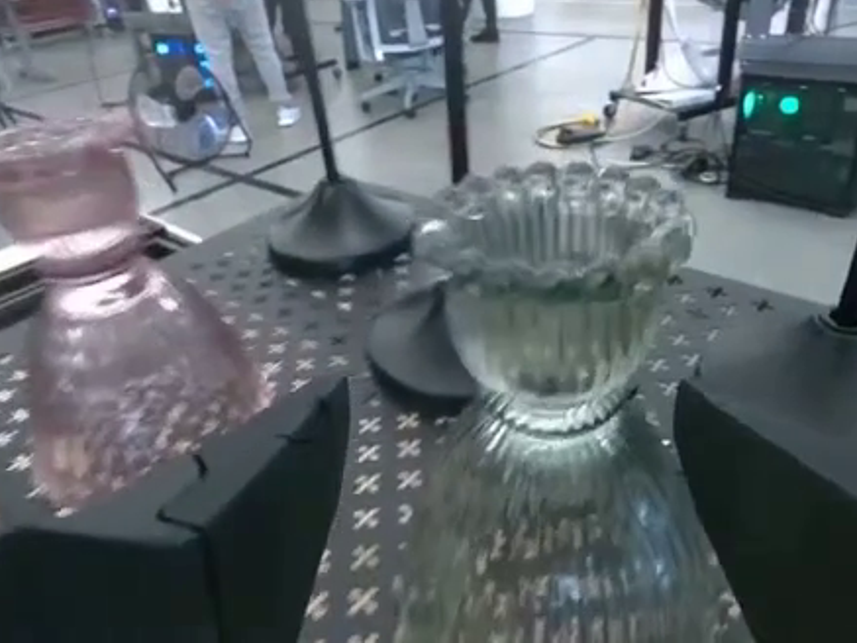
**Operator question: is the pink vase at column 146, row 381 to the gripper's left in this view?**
yes

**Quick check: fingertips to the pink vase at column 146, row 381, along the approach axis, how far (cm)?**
5.0 centimeters

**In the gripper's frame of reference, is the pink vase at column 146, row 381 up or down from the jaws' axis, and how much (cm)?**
2.3 centimeters down

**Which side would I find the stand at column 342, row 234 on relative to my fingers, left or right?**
left

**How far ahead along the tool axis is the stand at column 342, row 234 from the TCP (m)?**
0.162 meters

